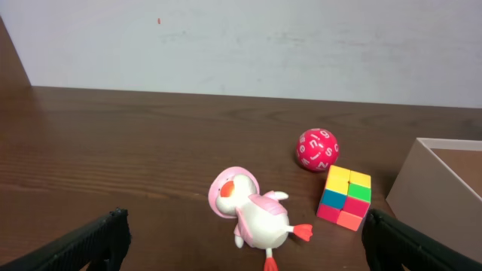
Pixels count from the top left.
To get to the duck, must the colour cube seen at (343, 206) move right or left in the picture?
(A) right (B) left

B

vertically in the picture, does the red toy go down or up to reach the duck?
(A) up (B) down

B

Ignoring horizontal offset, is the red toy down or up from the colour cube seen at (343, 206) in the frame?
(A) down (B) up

B

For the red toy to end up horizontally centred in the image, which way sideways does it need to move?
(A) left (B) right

A

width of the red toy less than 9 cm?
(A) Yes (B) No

A

